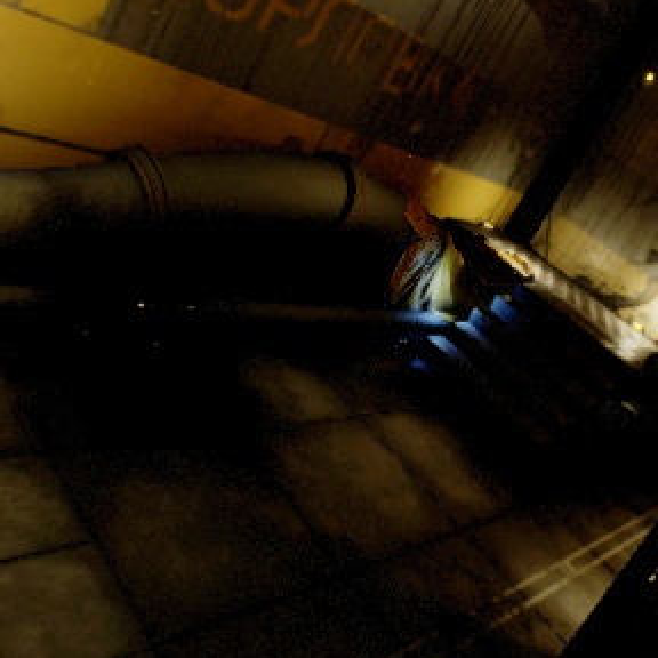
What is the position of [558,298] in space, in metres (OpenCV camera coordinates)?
(3.38, -0.46, 10.32)

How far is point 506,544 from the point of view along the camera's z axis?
6.64 m

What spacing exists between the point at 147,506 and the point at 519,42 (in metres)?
8.00

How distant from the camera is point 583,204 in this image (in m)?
11.9

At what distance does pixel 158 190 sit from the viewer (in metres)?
6.49

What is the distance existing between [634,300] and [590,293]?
0.75 m

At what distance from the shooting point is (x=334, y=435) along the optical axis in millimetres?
6886

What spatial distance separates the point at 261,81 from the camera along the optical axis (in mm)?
7884

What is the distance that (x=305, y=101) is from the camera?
27.5 feet

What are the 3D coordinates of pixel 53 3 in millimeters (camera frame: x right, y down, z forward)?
(-2249, -2748, 6278)

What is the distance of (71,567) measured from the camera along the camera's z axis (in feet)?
14.9

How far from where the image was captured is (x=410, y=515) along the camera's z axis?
251 inches

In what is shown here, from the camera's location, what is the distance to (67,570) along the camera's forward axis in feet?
14.9

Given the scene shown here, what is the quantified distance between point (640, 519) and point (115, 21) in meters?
7.58

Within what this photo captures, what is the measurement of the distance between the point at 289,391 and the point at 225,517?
192 centimetres

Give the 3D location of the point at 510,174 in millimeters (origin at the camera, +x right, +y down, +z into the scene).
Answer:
(3090, -2622, 11816)

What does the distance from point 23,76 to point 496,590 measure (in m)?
5.82

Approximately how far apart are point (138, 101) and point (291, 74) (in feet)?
5.61
